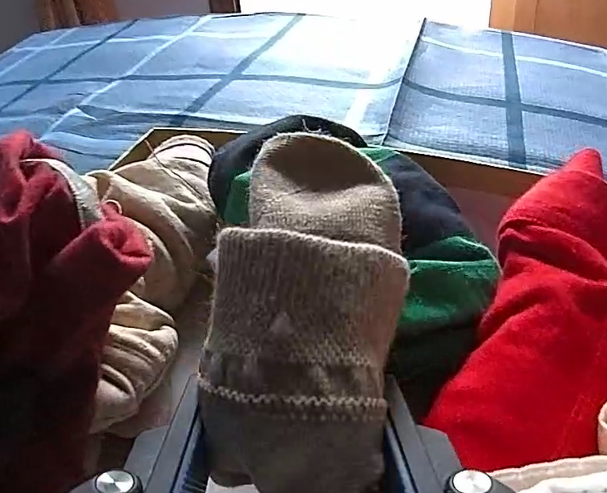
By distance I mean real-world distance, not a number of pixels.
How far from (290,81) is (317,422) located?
0.916ft

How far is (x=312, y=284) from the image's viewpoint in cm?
9.0

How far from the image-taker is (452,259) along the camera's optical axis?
13.7 cm

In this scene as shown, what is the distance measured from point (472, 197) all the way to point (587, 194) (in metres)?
0.088

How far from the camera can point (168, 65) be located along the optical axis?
37.3cm

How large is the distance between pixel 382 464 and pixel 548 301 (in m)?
0.063

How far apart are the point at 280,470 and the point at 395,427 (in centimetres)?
2.4

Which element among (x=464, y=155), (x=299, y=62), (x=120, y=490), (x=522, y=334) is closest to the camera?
(x=120, y=490)

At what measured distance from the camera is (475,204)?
0.720 ft

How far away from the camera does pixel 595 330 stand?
0.373 ft

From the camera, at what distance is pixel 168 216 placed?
0.176 meters

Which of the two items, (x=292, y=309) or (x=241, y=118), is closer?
(x=292, y=309)

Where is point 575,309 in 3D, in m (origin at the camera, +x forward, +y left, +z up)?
(0.115, -0.072, -0.016)

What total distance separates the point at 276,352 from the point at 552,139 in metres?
0.241

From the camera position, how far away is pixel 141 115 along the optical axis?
0.311 metres

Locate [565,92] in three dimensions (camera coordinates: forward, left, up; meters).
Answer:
(0.307, -0.189, 0.111)

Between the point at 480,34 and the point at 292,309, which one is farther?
the point at 480,34

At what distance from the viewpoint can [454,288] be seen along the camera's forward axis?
5.15 inches

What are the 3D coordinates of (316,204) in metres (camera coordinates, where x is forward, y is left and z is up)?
(0.103, -0.003, 0.009)

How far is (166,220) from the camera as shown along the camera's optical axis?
175 millimetres

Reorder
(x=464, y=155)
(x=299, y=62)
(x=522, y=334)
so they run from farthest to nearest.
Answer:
(x=299, y=62), (x=464, y=155), (x=522, y=334)

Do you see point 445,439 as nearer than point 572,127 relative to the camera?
Yes

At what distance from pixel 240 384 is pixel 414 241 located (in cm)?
7.2
